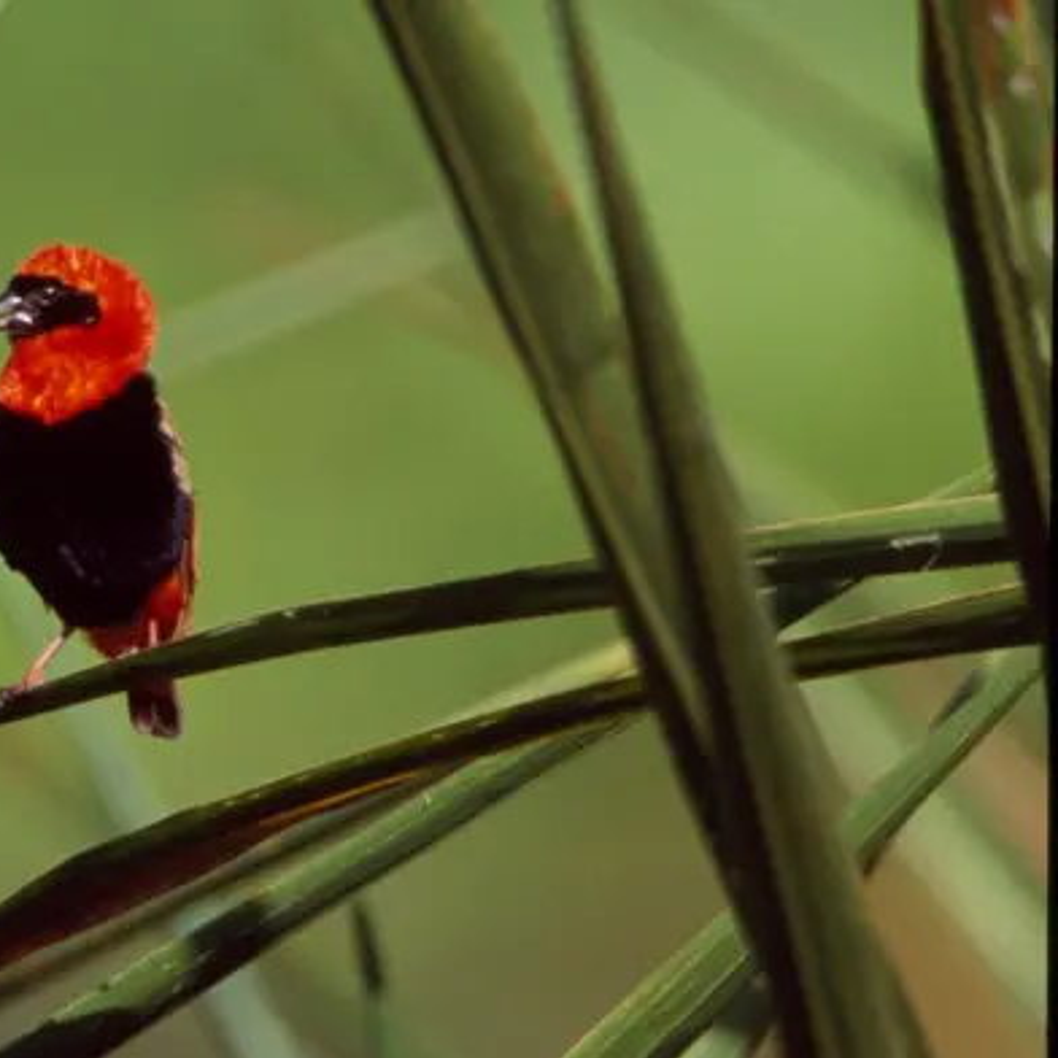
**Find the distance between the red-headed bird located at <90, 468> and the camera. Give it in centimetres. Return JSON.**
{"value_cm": 59.9}

